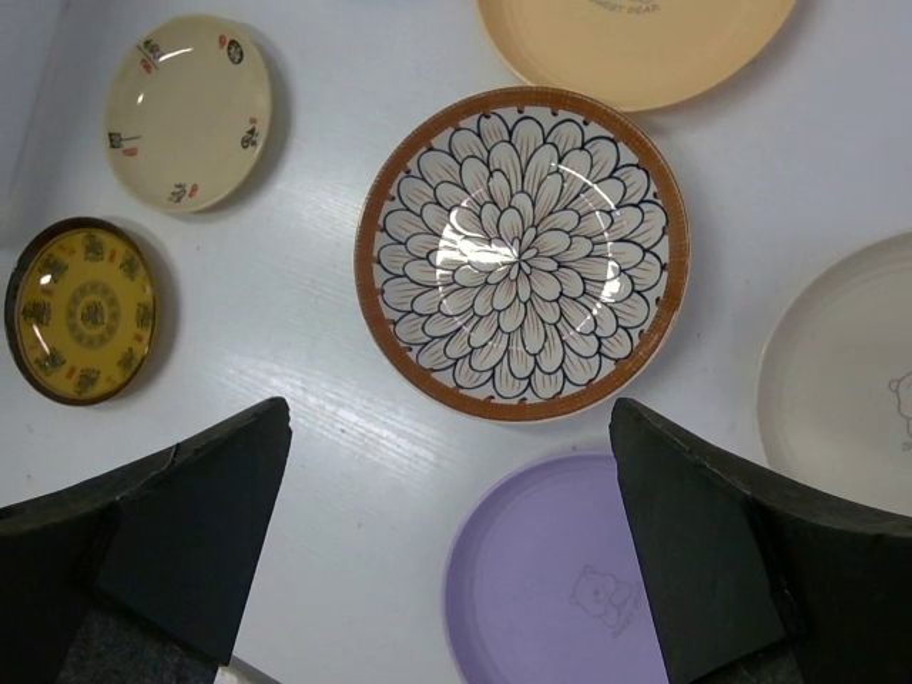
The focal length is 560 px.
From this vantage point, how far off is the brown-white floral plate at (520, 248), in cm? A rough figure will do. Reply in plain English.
The brown-white floral plate at (520, 248) appears at a camera distance of 37 centimeters.
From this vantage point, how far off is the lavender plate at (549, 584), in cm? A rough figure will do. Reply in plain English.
The lavender plate at (549, 584) appears at a camera distance of 36 centimeters.
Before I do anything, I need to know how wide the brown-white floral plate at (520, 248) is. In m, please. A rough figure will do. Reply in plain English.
The span of the brown-white floral plate at (520, 248) from edge to edge is 0.20 meters.
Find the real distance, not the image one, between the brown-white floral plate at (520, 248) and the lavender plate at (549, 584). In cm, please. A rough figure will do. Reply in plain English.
The straight-line distance between the brown-white floral plate at (520, 248) and the lavender plate at (549, 584) is 22 centimeters.
